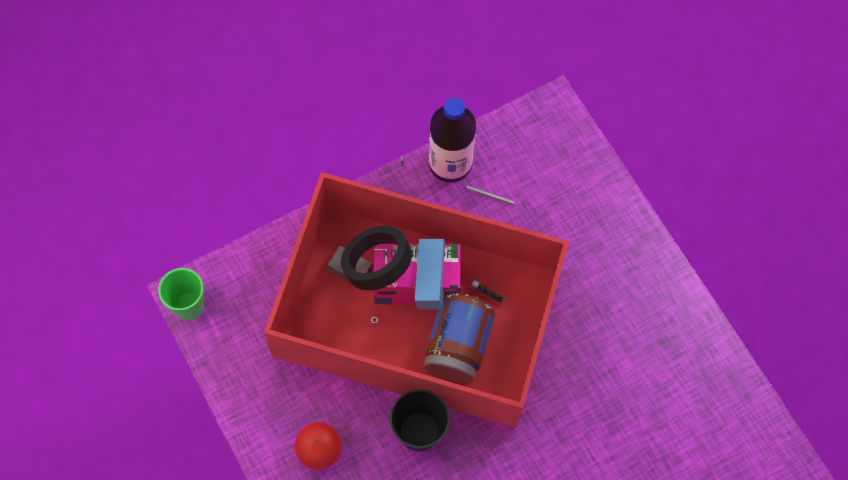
Work out how far the cup seen at (182, 293) is from the block seen at (430, 274). Use m.
0.39

How far back from the lens is the bolt seen at (484, 290), in m?
2.04

Check whether the distance from the camera to the block seen at (430, 274) is below 2.6 metres. Yes or no?
yes

I'm checking: the bottle seen at (452, 141) further than 5 metres from the camera? Yes or no?
no

Can you tell if the spot at pixel (469, 210) is more than 5 metres away from the camera? Yes or no?
no

